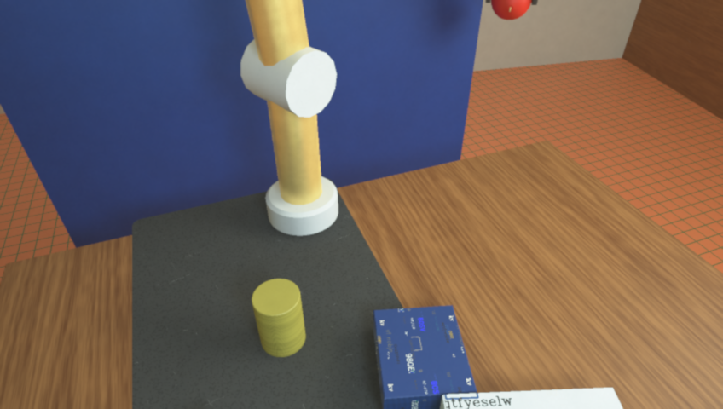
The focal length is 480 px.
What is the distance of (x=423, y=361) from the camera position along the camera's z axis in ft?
1.30

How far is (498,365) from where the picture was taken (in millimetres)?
425

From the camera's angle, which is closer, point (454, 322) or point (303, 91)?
point (454, 322)

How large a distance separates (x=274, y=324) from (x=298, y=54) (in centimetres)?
24.1

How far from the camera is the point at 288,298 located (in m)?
0.41

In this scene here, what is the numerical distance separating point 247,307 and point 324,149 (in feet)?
1.47

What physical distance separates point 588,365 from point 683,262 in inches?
7.74

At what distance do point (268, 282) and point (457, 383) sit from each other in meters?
0.18

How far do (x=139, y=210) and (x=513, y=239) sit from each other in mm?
613

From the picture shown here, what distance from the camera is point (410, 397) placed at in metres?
0.37

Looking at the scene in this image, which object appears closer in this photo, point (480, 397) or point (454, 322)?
point (480, 397)

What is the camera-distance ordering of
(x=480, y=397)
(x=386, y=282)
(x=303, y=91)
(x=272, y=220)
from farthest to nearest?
(x=272, y=220) > (x=386, y=282) > (x=303, y=91) > (x=480, y=397)

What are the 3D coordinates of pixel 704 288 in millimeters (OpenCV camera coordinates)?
(353, 86, 493)

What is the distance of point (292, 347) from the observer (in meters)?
0.43

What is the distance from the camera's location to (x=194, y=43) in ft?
2.26

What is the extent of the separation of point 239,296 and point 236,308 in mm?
16

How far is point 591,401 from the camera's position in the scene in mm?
361

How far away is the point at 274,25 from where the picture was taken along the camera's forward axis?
0.42m

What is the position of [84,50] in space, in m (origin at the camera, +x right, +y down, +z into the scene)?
(-0.372, -0.207, 0.644)

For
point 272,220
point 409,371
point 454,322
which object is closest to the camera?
point 409,371

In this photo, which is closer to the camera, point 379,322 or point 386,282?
point 379,322

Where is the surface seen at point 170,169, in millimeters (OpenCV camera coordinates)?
(-316, -58, 790)

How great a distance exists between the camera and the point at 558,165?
67.0 centimetres
